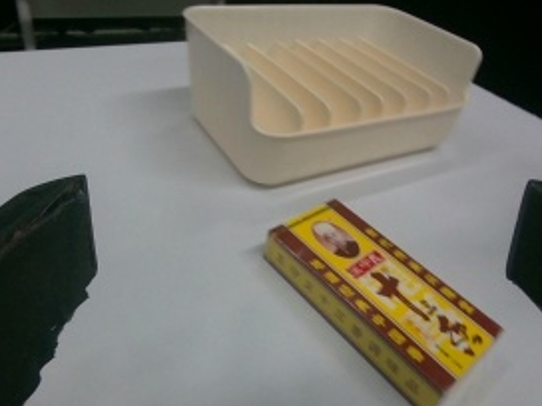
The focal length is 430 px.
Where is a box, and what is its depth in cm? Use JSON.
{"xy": [415, 327], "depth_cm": 21.1}
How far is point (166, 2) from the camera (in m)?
1.818
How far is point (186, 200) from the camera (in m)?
0.300
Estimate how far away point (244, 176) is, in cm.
33.2
